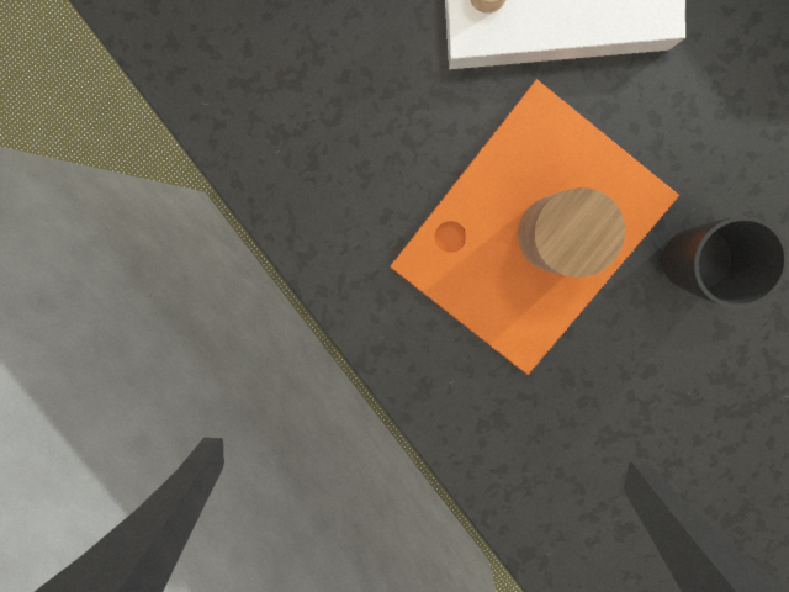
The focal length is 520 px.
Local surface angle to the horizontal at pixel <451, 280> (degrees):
0°
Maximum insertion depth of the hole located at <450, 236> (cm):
0.6 centimetres
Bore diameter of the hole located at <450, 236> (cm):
1.9 centimetres
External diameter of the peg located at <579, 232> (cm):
4.7 centimetres
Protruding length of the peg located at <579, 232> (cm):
4.6 centimetres
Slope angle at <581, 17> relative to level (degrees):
0°
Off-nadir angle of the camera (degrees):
7°
